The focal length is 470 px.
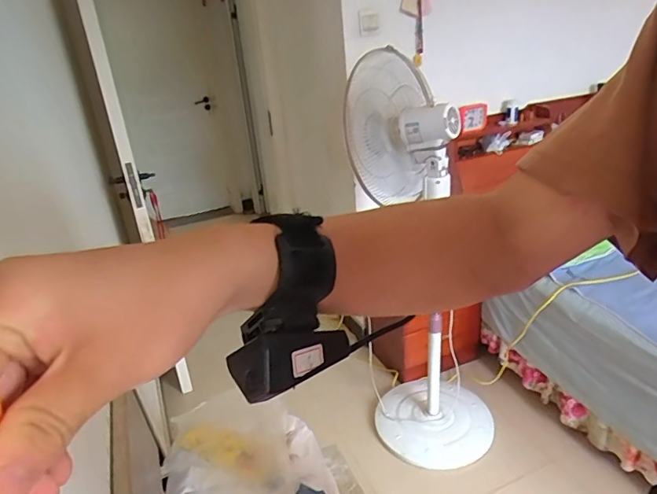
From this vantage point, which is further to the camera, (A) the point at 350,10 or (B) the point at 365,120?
(A) the point at 350,10

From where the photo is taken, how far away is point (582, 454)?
1698 millimetres

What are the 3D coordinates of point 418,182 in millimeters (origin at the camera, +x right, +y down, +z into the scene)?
(299, -213, 1576)

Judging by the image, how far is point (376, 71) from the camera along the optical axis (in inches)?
56.09

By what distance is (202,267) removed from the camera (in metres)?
0.222

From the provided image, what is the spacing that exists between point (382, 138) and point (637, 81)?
1239 mm

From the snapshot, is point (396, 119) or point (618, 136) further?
point (396, 119)

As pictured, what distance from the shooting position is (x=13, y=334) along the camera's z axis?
0.175 metres

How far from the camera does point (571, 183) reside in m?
0.307

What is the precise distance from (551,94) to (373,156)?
128.3 cm

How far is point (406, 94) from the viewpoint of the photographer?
152.6cm

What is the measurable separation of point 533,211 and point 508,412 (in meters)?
1.756

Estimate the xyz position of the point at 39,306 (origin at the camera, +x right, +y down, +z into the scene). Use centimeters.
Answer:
(-10.8, 2.2, 17.6)

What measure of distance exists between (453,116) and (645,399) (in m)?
1.049

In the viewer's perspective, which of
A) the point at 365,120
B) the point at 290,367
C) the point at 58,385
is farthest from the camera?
the point at 365,120

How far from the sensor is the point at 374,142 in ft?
4.882

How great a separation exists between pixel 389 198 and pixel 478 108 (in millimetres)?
799

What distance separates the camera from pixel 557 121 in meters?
2.292

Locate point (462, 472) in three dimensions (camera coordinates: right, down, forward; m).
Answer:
(0.469, 0.789, 1.659)

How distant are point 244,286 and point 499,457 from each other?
1.785 metres

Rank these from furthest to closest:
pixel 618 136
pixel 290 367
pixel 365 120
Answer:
1. pixel 365 120
2. pixel 618 136
3. pixel 290 367

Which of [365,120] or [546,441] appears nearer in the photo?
[365,120]

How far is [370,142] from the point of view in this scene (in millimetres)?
1481
